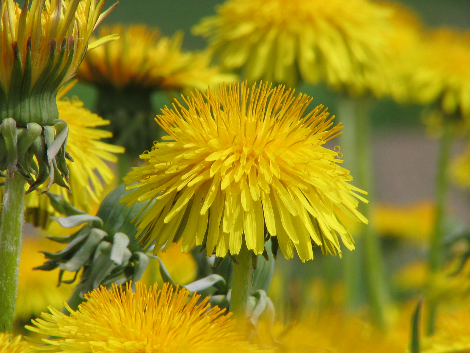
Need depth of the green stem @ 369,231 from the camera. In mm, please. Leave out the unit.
161
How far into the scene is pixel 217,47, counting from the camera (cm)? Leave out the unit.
13.9
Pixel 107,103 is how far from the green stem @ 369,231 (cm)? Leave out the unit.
6.5
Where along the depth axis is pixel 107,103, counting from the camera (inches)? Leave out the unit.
4.7
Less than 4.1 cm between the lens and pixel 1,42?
no
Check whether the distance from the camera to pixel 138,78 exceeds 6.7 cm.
yes
